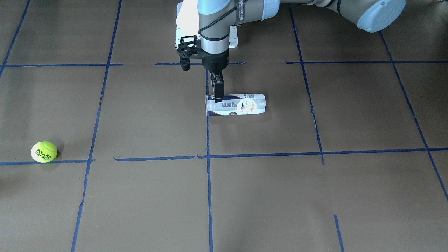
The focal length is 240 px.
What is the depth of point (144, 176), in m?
0.798
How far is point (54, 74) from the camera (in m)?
0.941
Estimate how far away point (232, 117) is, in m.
0.895
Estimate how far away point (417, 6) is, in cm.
119.8
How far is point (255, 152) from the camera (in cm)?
84.5
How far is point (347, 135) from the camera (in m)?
0.888
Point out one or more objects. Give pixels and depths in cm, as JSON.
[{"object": "Roland Garros tennis ball", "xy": [44, 152], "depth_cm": 75.8}]
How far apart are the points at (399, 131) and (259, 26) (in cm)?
71.1
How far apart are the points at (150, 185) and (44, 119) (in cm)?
46.7
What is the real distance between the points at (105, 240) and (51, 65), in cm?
71.4
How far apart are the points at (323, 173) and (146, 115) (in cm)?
66.1
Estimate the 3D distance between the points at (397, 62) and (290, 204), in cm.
79.9
